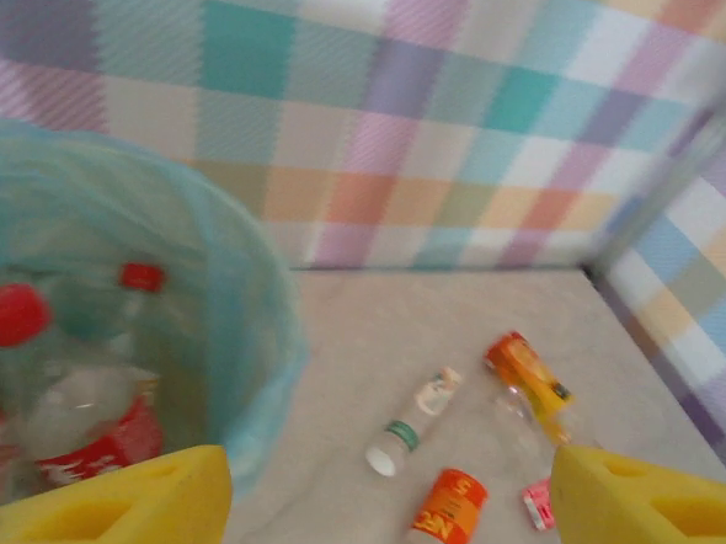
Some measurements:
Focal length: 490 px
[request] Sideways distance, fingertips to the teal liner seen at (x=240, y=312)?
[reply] Should be 8.8 cm left.
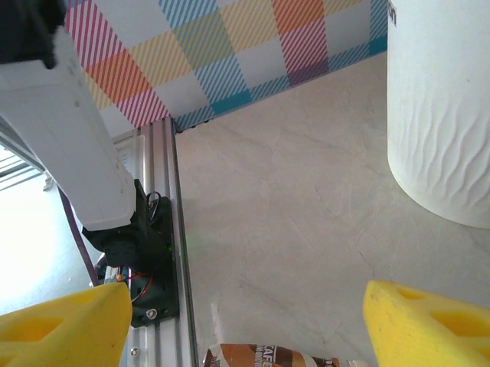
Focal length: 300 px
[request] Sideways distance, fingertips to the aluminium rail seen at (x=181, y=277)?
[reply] Should be 8.8 cm left.
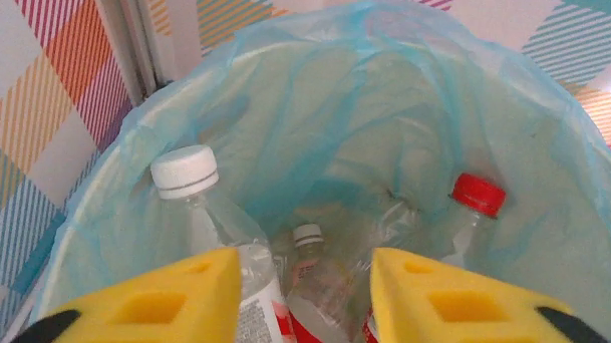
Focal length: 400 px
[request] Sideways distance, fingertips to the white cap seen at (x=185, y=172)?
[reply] Should be 5.1 cm left.
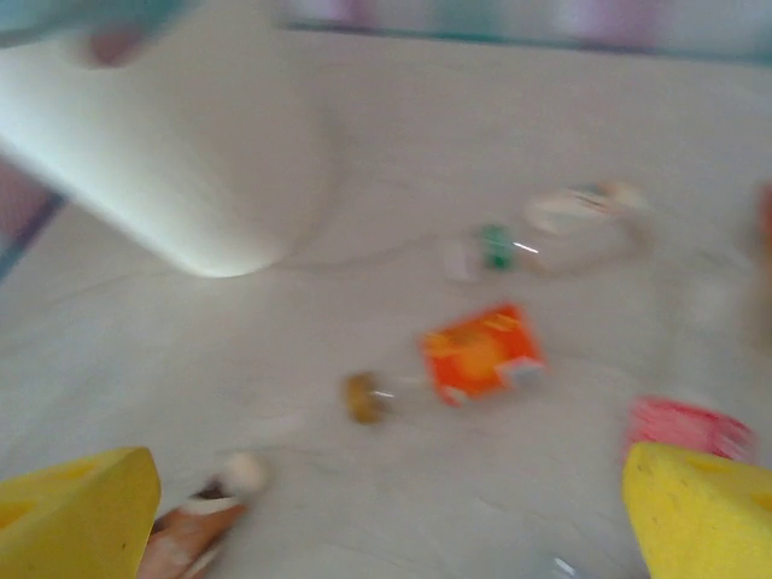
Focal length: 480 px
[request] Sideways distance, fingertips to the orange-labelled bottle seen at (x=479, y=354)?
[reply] Should be 6.7 cm right.
